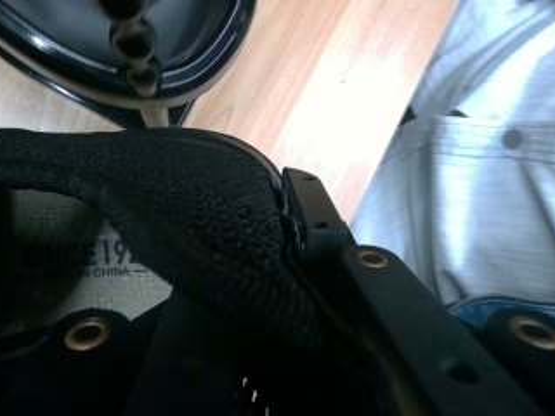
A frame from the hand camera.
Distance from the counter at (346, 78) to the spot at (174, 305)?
Approximately 27.6cm

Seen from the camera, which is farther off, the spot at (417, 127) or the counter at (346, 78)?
The spot at (417, 127)

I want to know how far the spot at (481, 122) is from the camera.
Approximately 33.3cm

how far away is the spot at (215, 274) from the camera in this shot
Approximately 7.1cm

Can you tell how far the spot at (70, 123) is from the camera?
Approximately 25.4cm

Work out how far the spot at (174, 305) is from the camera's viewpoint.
Approximately 6.9cm

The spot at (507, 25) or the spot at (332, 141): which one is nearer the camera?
The spot at (332, 141)

